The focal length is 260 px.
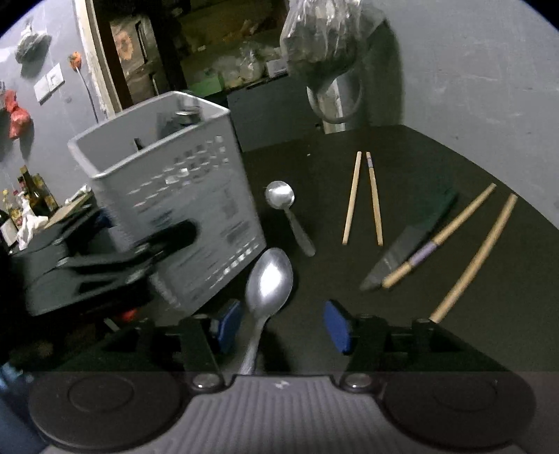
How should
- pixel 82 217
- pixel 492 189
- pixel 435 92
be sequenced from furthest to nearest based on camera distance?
pixel 435 92
pixel 492 189
pixel 82 217

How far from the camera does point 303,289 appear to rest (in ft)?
0.701

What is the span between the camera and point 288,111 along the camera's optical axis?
1075mm

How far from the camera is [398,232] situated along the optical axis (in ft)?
0.789

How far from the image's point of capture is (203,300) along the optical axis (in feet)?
0.711

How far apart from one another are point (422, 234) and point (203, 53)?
2.064 m

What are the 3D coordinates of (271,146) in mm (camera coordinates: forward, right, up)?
(567, -28, 220)

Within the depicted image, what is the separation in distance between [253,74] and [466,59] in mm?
1814

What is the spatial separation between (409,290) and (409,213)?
0.358 feet

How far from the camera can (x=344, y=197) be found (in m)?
0.315

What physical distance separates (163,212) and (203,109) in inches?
3.97

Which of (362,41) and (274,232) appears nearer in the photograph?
(274,232)

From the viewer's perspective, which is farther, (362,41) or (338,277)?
(362,41)

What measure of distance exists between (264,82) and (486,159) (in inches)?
38.95

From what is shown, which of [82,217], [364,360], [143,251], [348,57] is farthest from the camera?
[348,57]

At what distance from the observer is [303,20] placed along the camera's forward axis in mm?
363

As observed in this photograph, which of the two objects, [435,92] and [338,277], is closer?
[338,277]

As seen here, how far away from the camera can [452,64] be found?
272 mm

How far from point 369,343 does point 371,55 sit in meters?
0.738

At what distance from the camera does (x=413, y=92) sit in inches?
16.80

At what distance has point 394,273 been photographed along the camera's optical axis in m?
0.194

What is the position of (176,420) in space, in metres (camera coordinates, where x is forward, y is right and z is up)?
(0.041, -0.022, -0.037)

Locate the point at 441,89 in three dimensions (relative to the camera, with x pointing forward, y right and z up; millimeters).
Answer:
(333, 274, 266)
